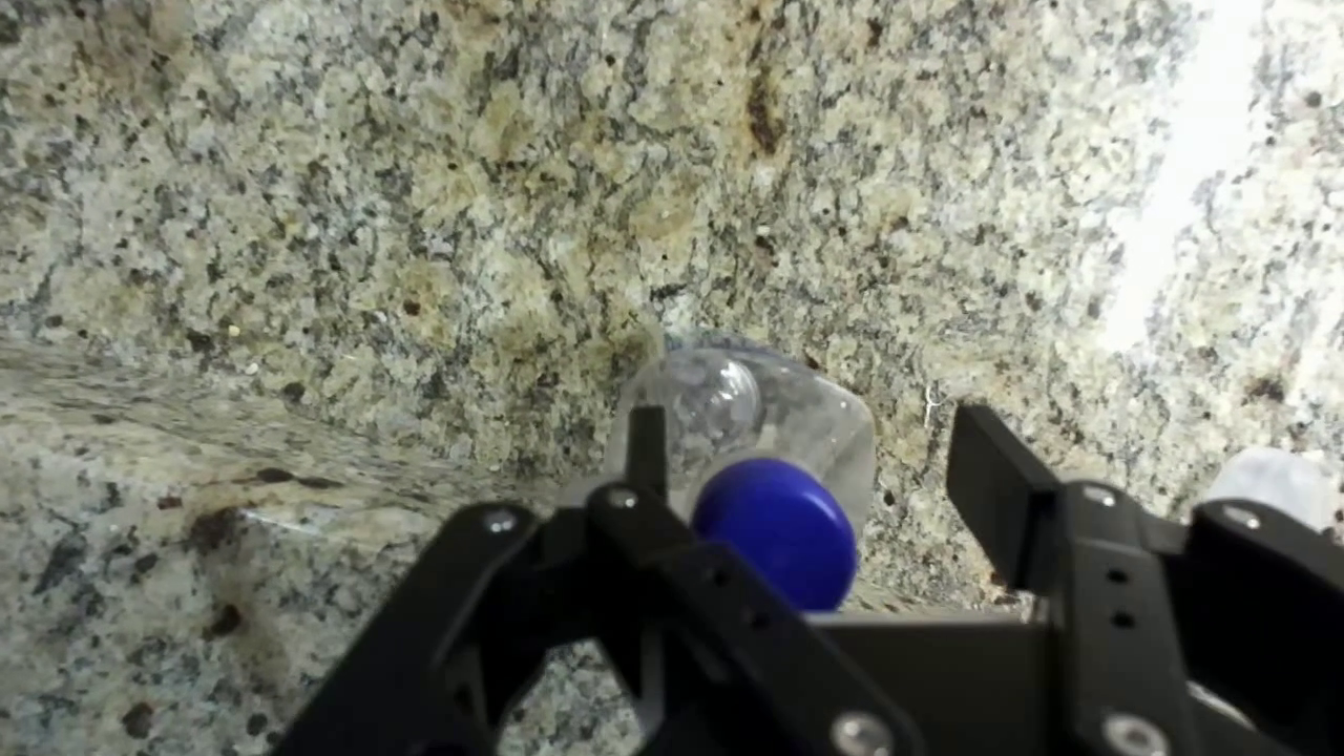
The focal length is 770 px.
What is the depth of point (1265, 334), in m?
0.32
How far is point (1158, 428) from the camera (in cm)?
32.1
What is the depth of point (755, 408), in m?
0.17
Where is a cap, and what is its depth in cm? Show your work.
Location: (777, 529)
Opposite edges: (715, 475), (853, 579)
Apparent span = sqrt((853 - 715)^2 + (579 - 475)^2) = 173 px
Real span ≈ 3.1 cm
Distance from the camera = focal length * real span / apparent span = 770 * 3.1 / 173 = 13.8 cm
